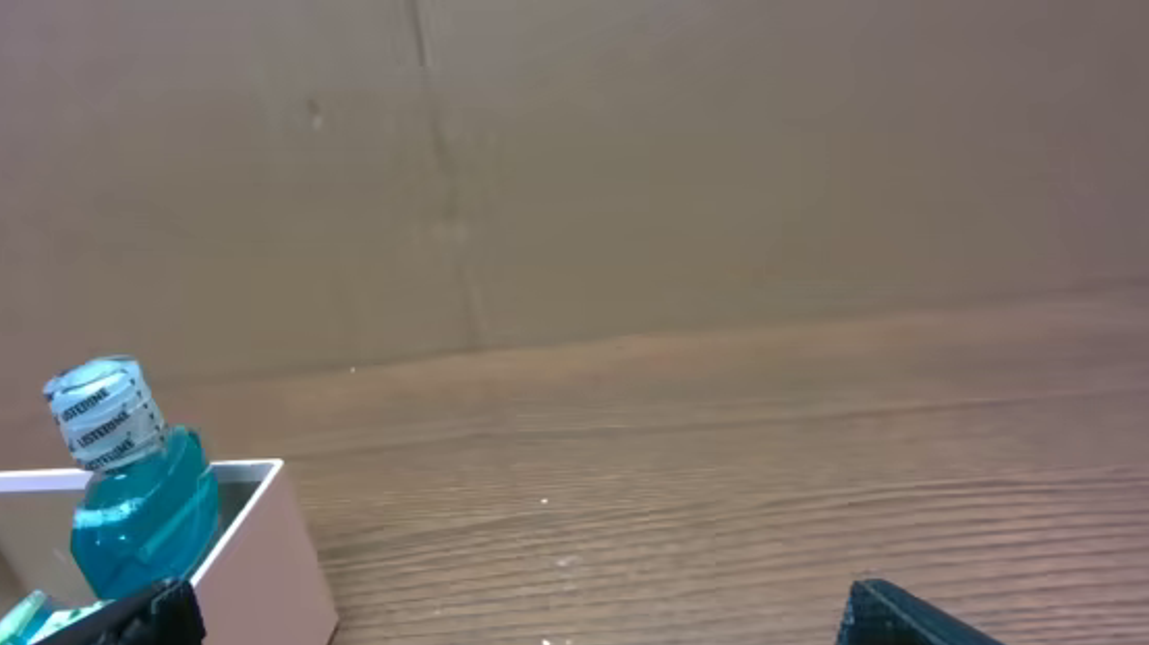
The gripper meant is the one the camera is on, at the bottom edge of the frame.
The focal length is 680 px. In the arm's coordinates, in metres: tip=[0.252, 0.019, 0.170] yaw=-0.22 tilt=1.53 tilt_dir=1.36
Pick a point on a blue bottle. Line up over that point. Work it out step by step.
Blue bottle: pixel (133, 509)
Going straight down, the gripper lands: below the picture
Gap right in the picture: about -0.145 m
Gap up in the picture: about 0.120 m
Picture right, in the arm's axes = (cos(yaw), sin(yaw)) = (cos(-0.22), sin(-0.22)) = (0.976, -0.218)
Picture up, in the arm's axes = (-sin(yaw), cos(yaw)) = (0.218, 0.976)
Move = gap right * picture right + gap up * picture up = -0.145 * (0.976, -0.218) + 0.120 * (0.218, 0.976) = (-0.115, 0.149) m
Target = tip + move = (0.252, 0.019) + (-0.115, 0.149) = (0.137, 0.168) m
Length of the move = sqrt((-0.115)^2 + 0.149^2) = 0.188 m
Lined up before moving (within 0.02 m)? 0.188 >= 0.02, so no
